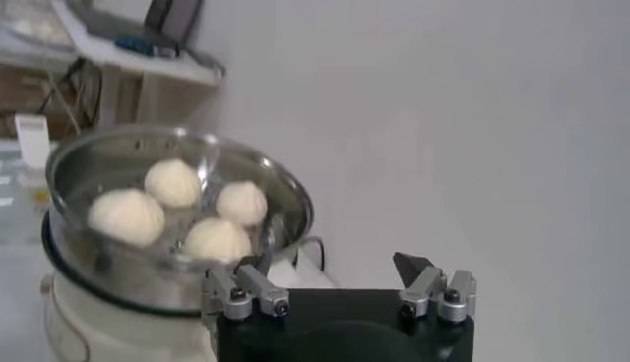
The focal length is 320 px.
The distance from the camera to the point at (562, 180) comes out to 38.2 centimeters.
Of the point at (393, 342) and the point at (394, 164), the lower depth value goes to the point at (393, 342).
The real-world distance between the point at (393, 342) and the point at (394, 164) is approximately 44.7 centimeters.
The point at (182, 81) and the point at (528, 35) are 114.5 centimeters apart.
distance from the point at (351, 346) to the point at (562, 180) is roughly 38.6 centimeters
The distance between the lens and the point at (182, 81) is 121.6 centimeters.
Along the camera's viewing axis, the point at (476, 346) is 46.0 centimeters out.
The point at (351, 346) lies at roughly 12.4 centimeters from the camera.
